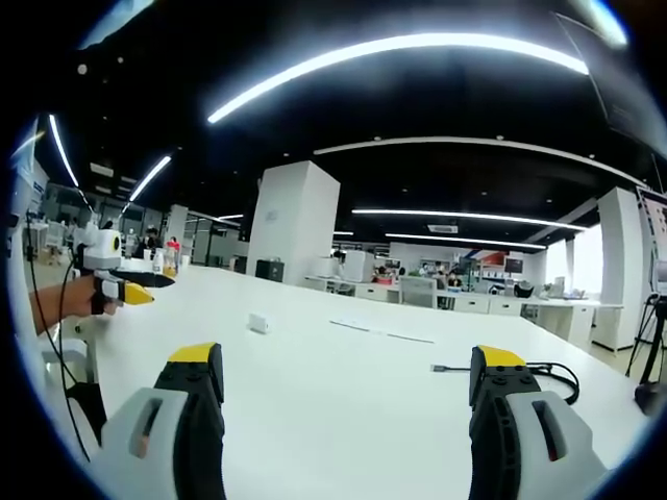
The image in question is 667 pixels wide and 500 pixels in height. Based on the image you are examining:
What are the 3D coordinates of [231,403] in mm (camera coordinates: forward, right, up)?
(169, -120, -158)

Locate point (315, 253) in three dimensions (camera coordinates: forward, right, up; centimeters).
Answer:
(377.0, -52.6, 0.9)

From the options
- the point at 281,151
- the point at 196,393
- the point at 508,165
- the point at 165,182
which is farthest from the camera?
the point at 165,182

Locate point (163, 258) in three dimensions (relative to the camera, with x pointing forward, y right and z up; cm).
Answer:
(78.1, -87.2, -2.2)

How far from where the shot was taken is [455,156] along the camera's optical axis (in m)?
2.898

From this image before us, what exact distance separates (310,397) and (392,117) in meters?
2.947

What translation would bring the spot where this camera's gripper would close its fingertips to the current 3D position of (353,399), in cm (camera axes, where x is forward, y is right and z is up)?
(9.8, -0.2, -12.2)

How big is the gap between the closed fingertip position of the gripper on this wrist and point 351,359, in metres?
0.265

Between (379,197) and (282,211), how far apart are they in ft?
7.887

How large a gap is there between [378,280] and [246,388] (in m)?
3.130

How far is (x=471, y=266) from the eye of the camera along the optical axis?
5255 millimetres

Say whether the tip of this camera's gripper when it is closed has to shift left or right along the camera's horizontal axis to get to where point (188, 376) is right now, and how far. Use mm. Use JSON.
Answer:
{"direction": "left", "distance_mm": 78}

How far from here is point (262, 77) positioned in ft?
5.701

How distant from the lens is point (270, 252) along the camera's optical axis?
3463 millimetres

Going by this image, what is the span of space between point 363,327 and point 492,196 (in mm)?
4506

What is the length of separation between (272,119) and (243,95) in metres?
0.800

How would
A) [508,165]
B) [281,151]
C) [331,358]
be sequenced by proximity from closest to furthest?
[331,358] < [508,165] < [281,151]

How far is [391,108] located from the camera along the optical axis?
222.6 cm

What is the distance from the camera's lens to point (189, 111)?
82.23 inches

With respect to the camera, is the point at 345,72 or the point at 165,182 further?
the point at 165,182

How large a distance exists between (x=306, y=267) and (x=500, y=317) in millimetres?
3077

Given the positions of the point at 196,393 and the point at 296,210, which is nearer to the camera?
the point at 196,393

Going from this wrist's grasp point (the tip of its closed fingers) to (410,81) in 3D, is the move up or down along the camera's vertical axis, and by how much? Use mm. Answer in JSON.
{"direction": "up", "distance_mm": 1894}

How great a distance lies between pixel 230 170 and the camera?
3945 millimetres

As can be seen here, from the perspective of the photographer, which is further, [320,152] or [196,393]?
[320,152]

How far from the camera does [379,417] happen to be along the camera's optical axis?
19.0 centimetres

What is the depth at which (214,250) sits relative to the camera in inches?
203.55
